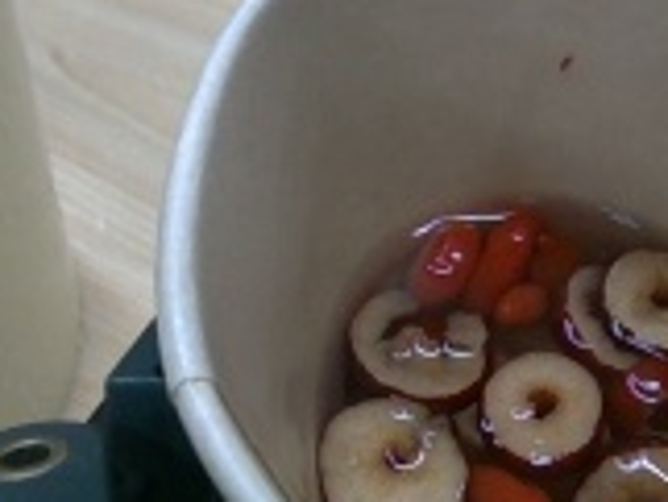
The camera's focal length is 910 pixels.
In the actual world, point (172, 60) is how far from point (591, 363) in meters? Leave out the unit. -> 0.199
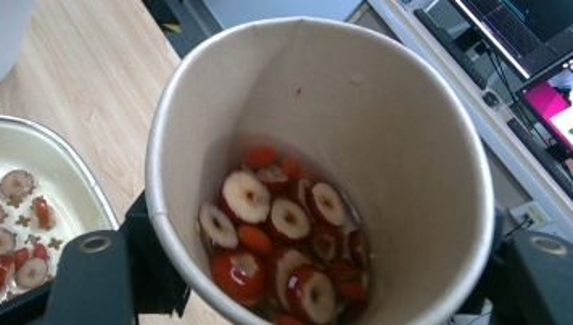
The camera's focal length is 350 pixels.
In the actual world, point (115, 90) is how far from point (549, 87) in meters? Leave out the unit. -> 1.618
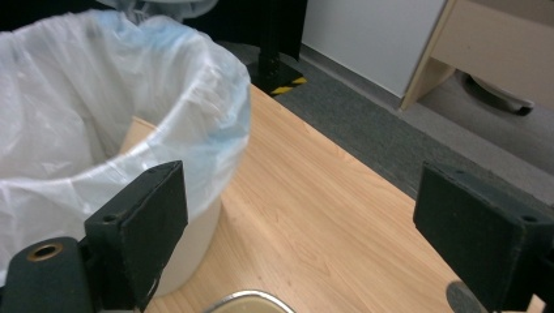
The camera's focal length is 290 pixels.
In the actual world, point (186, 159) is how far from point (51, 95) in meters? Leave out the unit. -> 0.183
